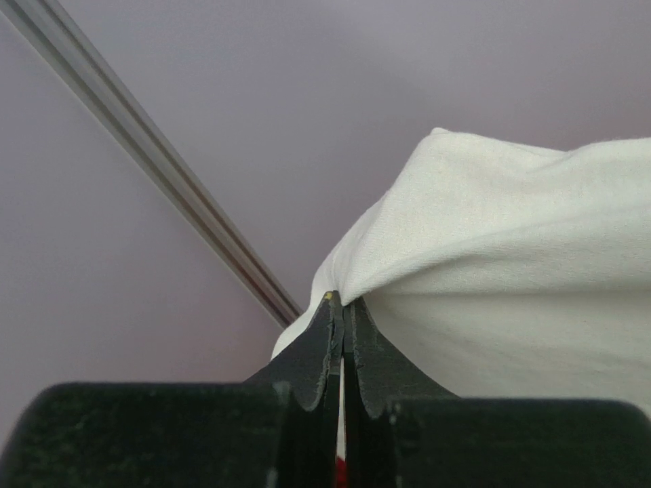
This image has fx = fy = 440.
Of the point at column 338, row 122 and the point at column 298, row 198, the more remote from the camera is the point at column 298, row 198.
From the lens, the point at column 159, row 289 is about 20.8 inches away.
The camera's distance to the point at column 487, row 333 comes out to 7.0 inches.
